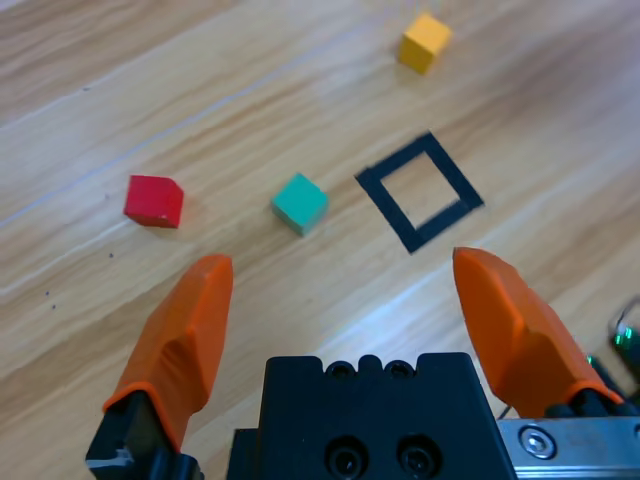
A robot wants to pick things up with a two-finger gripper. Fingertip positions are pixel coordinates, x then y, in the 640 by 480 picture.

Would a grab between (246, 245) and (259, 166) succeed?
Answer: No

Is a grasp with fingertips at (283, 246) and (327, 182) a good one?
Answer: Yes

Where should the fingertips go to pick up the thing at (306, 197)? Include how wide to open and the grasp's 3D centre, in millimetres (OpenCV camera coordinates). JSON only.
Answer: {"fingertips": [[279, 187], [317, 238]], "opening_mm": 67, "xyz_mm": [-21, -31, 402]}

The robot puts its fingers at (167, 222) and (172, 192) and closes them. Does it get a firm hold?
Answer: No

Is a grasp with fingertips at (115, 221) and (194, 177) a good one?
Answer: Yes

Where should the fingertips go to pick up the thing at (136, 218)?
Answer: [[123, 230], [195, 183]]

